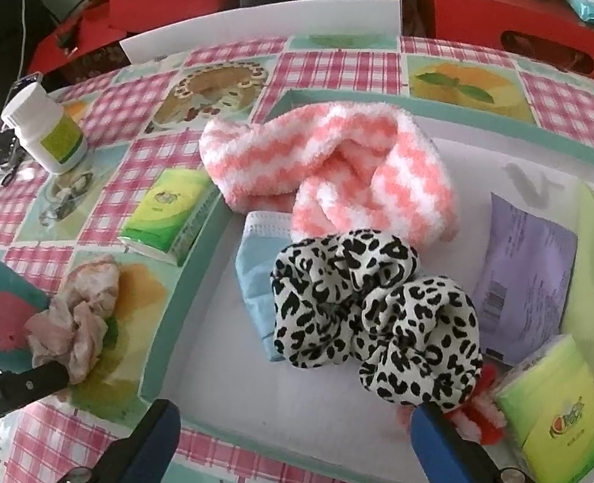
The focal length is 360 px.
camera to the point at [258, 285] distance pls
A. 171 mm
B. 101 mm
A
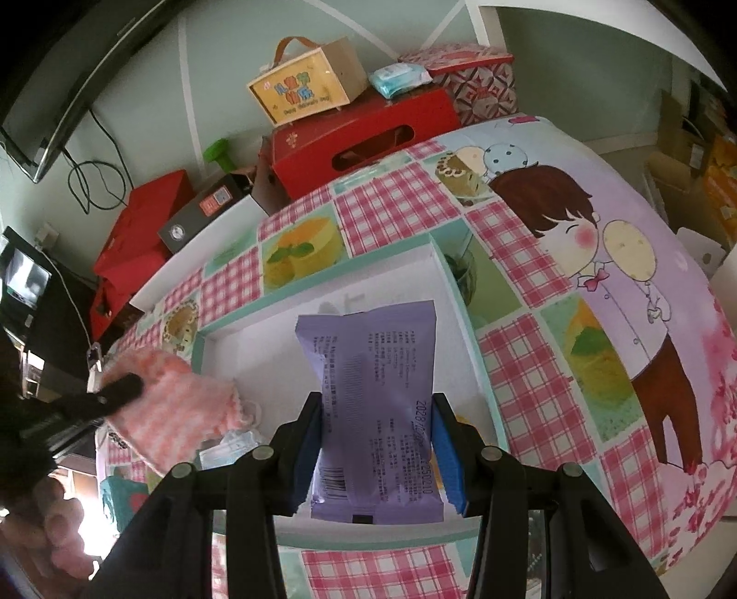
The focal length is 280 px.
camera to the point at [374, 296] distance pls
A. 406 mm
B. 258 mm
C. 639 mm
B
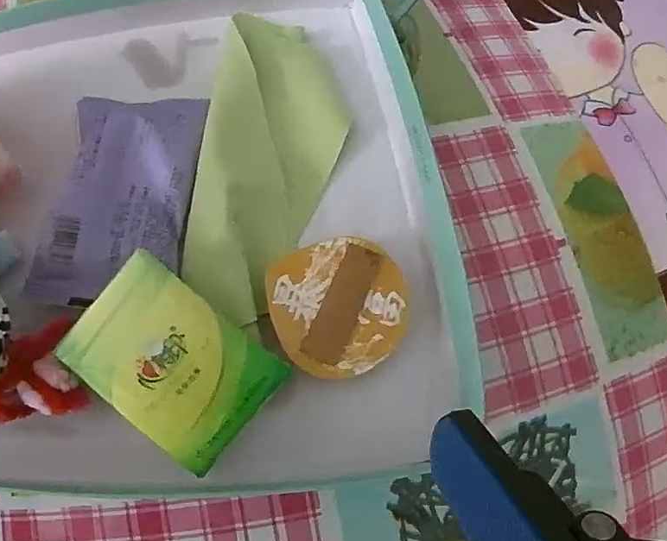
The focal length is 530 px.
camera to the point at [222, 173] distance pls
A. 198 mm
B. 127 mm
A
